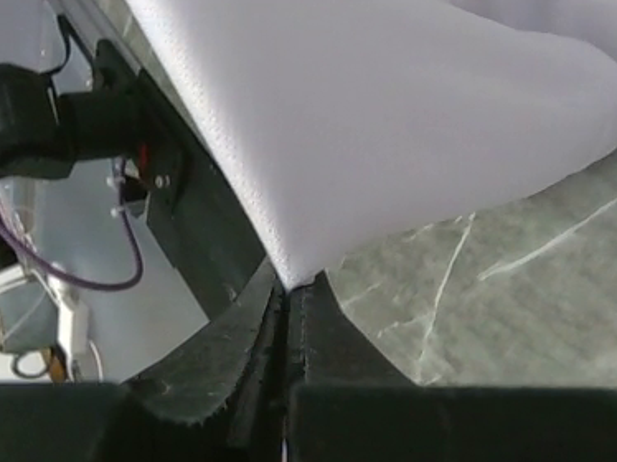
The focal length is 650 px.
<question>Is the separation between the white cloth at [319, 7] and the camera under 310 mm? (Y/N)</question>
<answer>Y</answer>
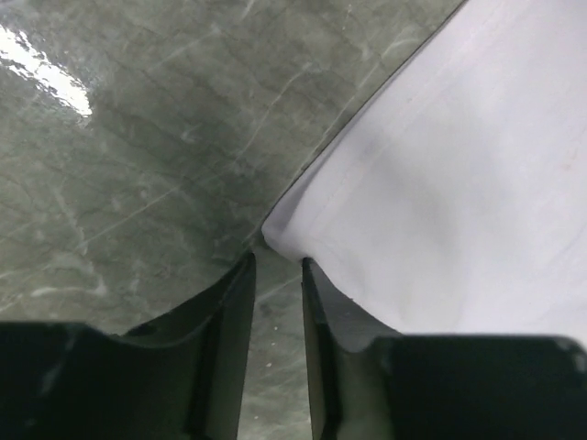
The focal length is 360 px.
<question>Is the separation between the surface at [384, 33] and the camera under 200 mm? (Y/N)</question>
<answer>Y</answer>
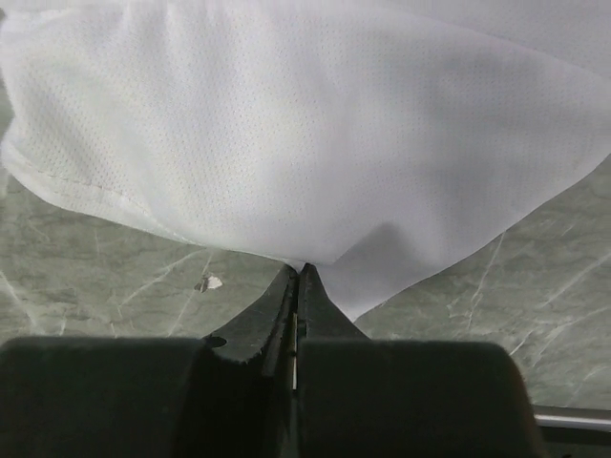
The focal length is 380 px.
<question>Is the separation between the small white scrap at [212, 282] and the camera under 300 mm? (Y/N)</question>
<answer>Y</answer>
